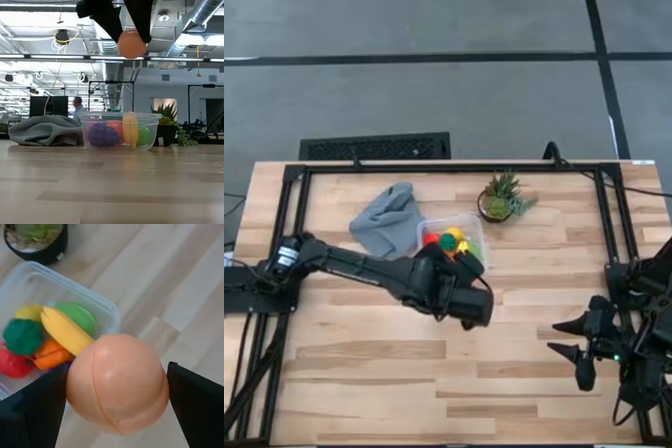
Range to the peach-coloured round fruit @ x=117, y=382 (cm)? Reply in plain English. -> From the lens, the peach-coloured round fruit @ x=117, y=382 is about 8.8 cm away.
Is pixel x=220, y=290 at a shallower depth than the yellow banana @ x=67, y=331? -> No
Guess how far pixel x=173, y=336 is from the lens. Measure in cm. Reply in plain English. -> Pixel x=173, y=336 lies at roughly 29.8 cm from the camera.
